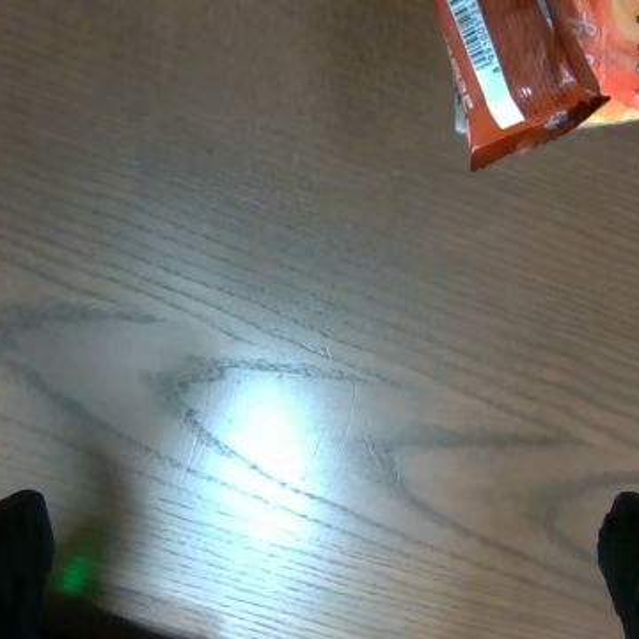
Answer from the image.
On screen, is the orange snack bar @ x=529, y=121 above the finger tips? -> yes
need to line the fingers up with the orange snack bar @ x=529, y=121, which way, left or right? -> right
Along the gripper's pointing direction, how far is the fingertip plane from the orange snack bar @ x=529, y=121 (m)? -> 0.138
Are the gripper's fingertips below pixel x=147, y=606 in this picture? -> no
